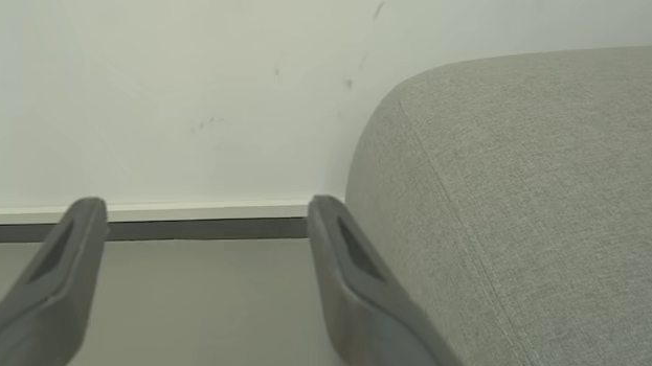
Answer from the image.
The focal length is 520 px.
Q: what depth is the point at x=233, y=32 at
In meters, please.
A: Approximately 0.627 meters.
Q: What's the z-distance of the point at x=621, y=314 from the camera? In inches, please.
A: The camera is 10.4 inches from the point at x=621, y=314.
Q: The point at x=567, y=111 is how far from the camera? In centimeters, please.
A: 40.7 centimeters from the camera.
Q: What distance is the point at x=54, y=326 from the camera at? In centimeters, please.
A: Depth: 7.7 centimeters.
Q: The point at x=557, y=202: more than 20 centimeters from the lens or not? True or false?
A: true
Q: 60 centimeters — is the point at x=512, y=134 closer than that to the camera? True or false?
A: true
